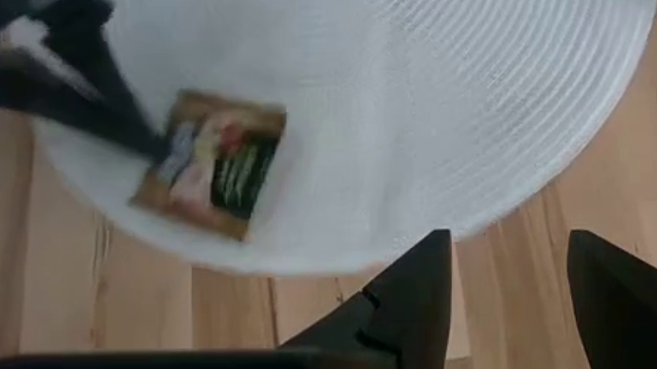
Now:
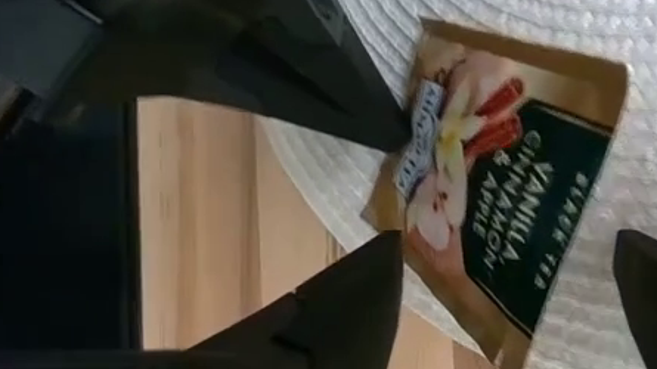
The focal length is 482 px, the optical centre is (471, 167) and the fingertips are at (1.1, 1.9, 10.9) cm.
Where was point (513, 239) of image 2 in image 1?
[239, 182]
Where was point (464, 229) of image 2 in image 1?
[212, 185]
